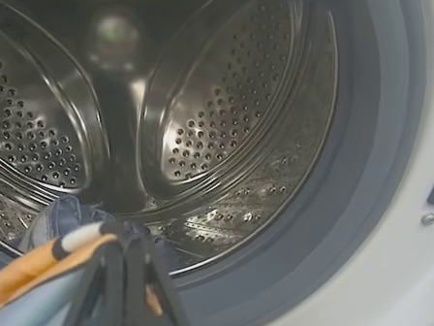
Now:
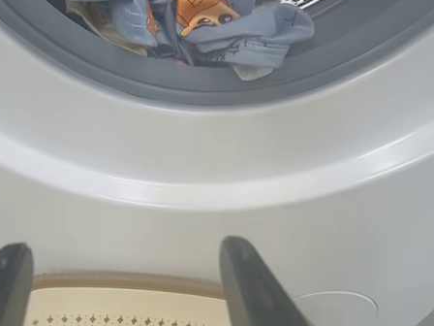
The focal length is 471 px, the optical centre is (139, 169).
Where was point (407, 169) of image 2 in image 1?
out of view
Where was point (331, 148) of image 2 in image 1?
out of view
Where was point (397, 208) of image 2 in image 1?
out of view
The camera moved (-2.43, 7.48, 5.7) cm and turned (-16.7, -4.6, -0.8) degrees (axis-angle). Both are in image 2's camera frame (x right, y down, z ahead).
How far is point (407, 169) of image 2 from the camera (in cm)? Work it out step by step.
Match in image 1: out of view, so can't triangulate
Estimated depth ≈ 30.7 cm
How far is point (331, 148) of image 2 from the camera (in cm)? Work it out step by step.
Match in image 1: out of view, so can't triangulate
Estimated depth ≈ 31.5 cm
